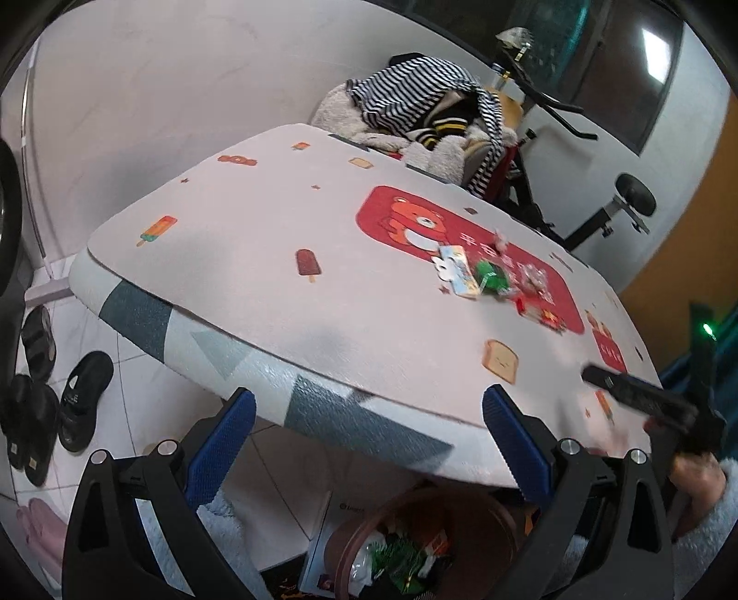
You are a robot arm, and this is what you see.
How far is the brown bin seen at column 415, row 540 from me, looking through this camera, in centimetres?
32.8 cm
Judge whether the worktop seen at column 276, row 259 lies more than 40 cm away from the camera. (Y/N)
N
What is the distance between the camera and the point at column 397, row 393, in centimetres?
19.2 cm
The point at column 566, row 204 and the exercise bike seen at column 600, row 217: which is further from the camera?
the point at column 566, row 204
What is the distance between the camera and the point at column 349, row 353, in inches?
8.0 in
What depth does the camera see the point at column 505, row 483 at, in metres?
0.172 m
